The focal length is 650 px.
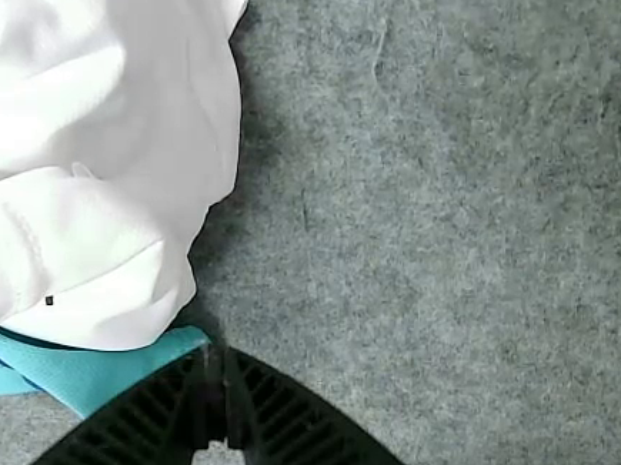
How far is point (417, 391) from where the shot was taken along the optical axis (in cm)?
28.1

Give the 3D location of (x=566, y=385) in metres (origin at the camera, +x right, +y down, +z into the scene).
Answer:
(0.105, 0.064, 0.279)

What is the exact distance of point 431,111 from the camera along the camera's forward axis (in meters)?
0.280

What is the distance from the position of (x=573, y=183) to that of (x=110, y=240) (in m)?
0.188

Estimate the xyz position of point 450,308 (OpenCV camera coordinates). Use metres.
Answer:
(0.059, 0.032, 0.280)

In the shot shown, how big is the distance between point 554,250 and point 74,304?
0.191 m

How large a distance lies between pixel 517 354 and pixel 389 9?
15.3cm

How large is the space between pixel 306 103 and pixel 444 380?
132 millimetres

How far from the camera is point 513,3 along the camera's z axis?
0.277 meters

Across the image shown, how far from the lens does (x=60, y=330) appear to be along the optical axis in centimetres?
20.3

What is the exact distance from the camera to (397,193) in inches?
11.07

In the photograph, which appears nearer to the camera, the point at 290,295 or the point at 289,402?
the point at 289,402

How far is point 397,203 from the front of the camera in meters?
0.281

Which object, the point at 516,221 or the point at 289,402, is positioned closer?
the point at 289,402

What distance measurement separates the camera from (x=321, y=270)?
0.283m

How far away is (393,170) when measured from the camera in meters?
0.281

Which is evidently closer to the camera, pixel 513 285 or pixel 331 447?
pixel 331 447

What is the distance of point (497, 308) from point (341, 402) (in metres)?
0.077

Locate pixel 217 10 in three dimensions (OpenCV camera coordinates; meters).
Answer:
(-0.038, -0.090, 0.267)

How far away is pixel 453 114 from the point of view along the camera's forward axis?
0.916 feet

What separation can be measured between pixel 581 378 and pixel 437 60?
0.472 ft
